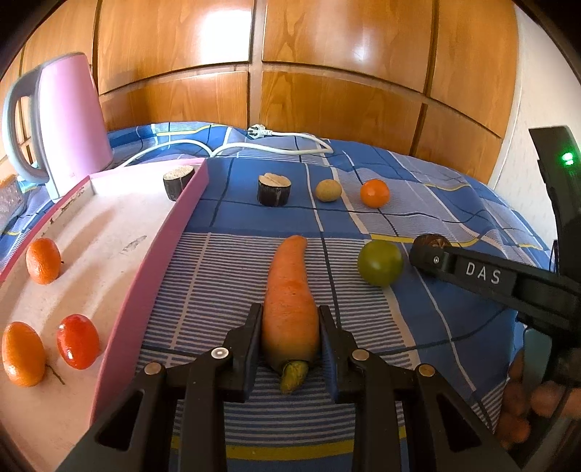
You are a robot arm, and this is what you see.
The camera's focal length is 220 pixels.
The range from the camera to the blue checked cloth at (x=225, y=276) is 14.4 cm.
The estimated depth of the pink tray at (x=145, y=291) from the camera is 10.3 cm.
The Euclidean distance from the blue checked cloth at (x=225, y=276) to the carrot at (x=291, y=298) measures 5.8 cm.
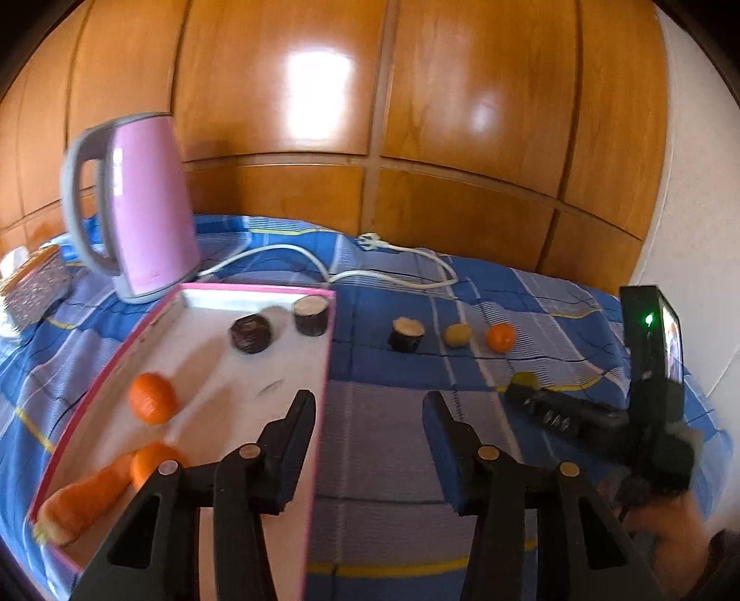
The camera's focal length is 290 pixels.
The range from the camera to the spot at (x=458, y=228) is 49.1 cm.
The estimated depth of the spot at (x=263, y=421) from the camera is 18.6 cm.
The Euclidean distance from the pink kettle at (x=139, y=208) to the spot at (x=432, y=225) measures 46.3 cm.
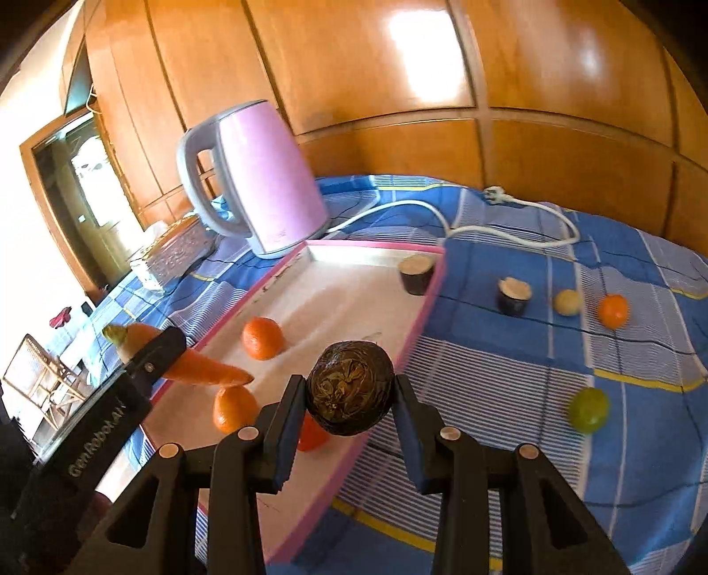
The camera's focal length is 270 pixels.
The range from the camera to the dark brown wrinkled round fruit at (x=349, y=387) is 10.5 cm.
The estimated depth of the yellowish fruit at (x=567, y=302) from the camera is 19.2 cm.
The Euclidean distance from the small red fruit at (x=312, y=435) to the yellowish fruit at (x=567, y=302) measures 24.4 cm.
